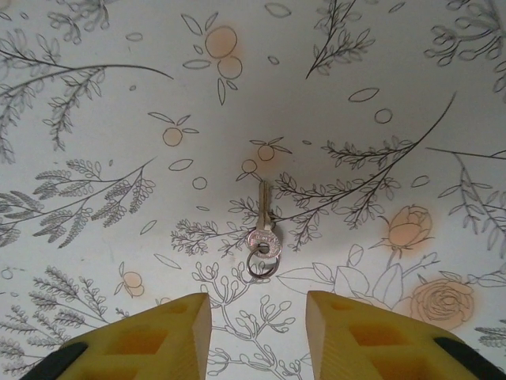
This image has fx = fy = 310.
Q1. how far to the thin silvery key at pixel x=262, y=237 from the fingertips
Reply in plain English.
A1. The Euclidean distance from the gripper fingertips to the thin silvery key at pixel x=262, y=237 is 4.4 cm.

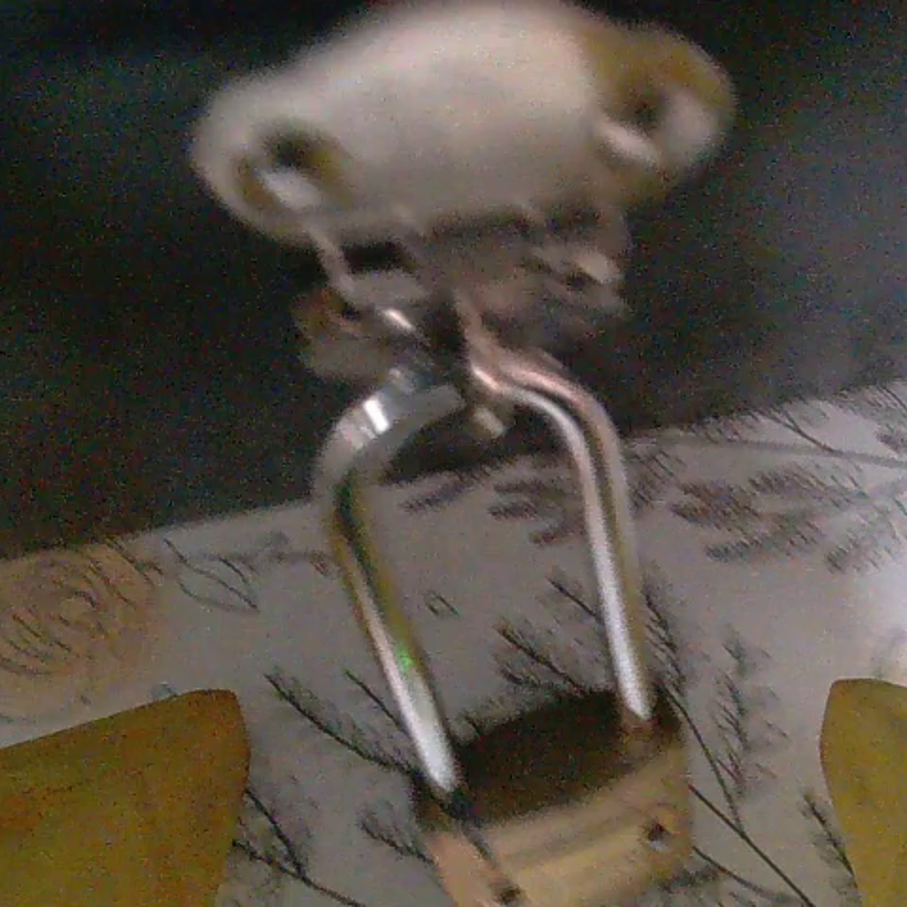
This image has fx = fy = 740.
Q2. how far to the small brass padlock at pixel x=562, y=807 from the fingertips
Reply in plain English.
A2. The Euclidean distance from the gripper fingertips to the small brass padlock at pixel x=562, y=807 is 1.8 cm.

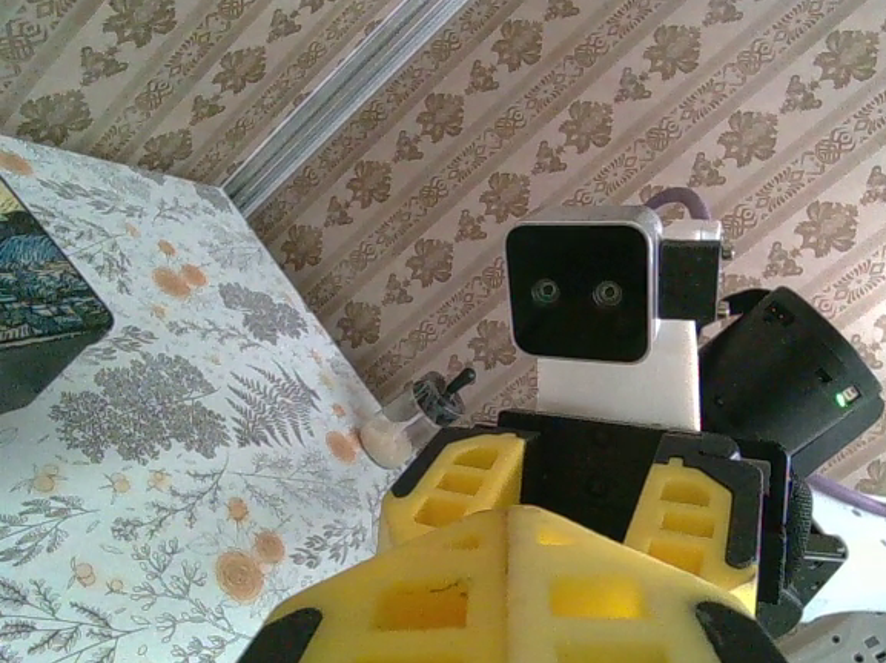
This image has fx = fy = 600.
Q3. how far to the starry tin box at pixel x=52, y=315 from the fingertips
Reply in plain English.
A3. The Euclidean distance from the gripper fingertips to the starry tin box at pixel x=52, y=315 is 35.7 cm.

